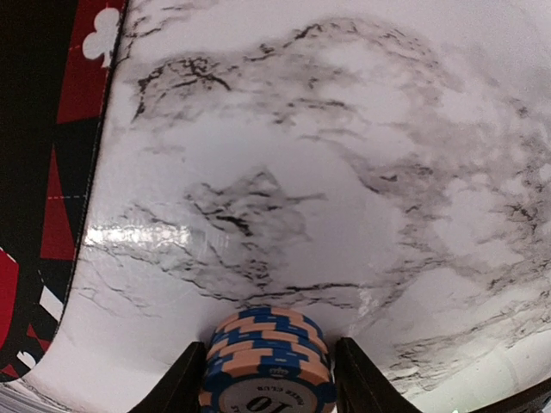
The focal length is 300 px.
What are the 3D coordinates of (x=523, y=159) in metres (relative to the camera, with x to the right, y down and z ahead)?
(0.084, -0.015, 0.072)

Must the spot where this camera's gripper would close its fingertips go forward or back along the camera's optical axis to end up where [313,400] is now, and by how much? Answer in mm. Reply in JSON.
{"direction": "back", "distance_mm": 23}

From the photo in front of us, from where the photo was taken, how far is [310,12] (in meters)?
0.062

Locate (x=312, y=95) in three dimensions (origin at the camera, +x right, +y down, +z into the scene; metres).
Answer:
(0.011, -0.027, 0.068)

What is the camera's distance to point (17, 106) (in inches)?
2.57

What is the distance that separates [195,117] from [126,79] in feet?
0.071

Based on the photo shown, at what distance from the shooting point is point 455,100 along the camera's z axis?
68 millimetres

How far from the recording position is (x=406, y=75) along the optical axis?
6.6cm

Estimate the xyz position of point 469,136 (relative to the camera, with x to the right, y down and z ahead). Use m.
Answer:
(0.058, -0.020, 0.071)

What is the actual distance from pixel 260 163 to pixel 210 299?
0.146 feet

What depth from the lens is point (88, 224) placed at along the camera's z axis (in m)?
0.079

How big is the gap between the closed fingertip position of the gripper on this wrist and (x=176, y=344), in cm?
3.4

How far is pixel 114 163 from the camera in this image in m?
0.073

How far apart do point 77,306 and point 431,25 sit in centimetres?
14.5

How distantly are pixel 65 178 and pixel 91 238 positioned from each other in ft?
0.067

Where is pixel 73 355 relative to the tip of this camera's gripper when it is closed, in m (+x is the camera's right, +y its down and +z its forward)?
(-0.087, 0.015, 0.006)

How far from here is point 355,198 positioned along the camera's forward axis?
3.02 inches

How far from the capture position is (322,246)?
81 mm

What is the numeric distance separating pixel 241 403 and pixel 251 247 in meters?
0.046

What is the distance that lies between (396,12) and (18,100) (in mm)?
111

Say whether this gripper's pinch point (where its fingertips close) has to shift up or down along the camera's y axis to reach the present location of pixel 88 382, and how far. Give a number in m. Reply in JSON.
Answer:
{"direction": "down", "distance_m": 0.033}

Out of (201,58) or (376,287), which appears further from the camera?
(376,287)

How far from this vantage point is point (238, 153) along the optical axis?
0.073 meters
